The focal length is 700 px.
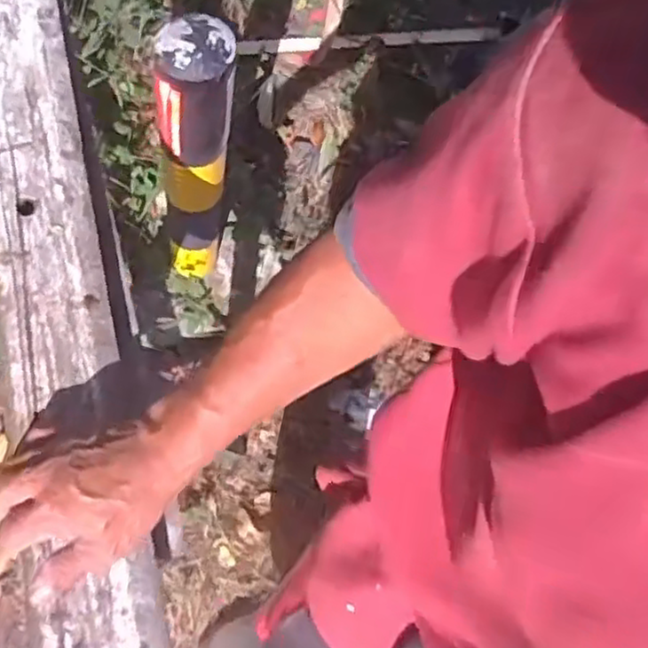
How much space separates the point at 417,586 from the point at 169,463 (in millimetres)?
188

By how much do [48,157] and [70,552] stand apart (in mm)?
337

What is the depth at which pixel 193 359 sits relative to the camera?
137.0 cm

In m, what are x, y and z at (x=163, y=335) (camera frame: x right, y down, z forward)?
(-0.313, 0.016, 1.329)

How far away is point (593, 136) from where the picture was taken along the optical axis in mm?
207

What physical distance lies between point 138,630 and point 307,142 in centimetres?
121.5

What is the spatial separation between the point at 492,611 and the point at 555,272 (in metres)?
0.254

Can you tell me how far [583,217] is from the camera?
217 mm

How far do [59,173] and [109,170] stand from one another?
2.303ft

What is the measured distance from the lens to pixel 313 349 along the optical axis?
17.94 inches

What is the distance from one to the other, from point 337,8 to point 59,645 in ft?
4.812

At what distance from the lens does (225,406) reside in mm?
462

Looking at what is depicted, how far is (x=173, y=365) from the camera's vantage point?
1.362 metres

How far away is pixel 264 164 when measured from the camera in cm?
145.3

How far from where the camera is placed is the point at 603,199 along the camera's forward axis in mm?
210

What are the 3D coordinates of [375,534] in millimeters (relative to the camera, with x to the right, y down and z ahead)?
(29, 145, 566)

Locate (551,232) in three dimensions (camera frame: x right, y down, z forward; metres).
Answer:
(0.067, -0.031, 0.228)

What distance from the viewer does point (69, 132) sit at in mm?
608
